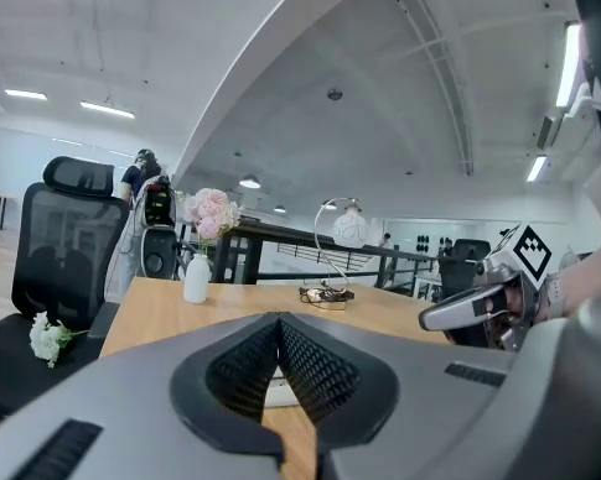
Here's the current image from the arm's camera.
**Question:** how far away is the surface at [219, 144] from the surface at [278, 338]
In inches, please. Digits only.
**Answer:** 196.3

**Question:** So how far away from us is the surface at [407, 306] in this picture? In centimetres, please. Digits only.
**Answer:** 82.4

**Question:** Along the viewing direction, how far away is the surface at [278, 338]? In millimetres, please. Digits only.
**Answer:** 102

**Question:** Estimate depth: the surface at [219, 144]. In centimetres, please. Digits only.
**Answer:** 398.7

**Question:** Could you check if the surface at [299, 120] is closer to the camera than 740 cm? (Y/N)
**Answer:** Y

